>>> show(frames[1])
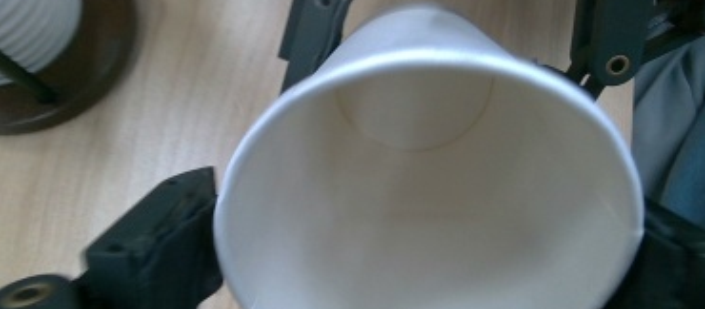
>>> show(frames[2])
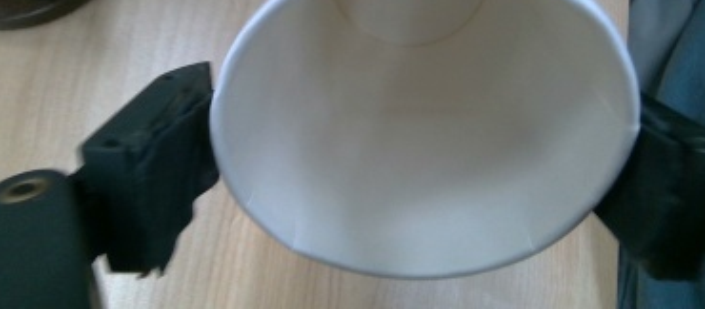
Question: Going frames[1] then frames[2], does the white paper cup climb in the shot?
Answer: Yes

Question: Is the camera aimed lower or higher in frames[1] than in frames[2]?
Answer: Higher

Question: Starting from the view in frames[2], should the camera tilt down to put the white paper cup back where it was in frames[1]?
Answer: No

